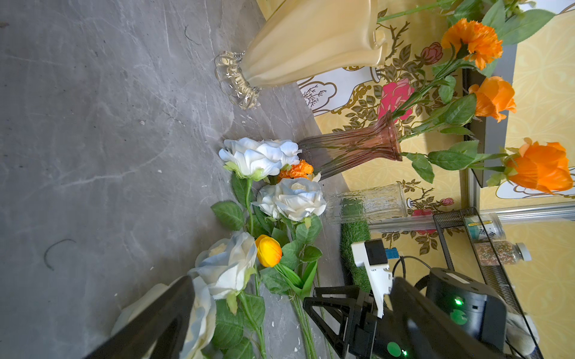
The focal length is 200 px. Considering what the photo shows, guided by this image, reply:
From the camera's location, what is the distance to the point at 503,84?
33.9 cm

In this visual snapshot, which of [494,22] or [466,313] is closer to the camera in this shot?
[466,313]

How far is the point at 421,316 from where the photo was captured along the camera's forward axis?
0.240 ft

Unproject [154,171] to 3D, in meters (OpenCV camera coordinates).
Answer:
(-0.142, -0.003, 0.211)

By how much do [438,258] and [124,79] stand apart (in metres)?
1.018

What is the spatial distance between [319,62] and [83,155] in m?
0.264

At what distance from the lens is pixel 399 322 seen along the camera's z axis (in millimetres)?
87

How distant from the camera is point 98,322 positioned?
156 mm

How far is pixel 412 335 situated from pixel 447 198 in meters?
0.906

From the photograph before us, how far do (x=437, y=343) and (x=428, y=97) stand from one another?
0.654 meters

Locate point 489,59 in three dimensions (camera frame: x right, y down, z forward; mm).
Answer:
(271, -145, 270)

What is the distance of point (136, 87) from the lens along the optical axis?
21.3 cm

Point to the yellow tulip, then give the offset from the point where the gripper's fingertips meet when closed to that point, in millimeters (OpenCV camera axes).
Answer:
[268, 251], offset (-28, 47, 175)

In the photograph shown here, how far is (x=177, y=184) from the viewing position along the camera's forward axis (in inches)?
9.04

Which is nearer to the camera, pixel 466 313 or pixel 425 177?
pixel 466 313

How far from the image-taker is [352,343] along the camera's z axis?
25.6 centimetres

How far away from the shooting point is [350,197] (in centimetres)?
53.1

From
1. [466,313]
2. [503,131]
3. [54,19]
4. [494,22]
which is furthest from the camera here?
[503,131]
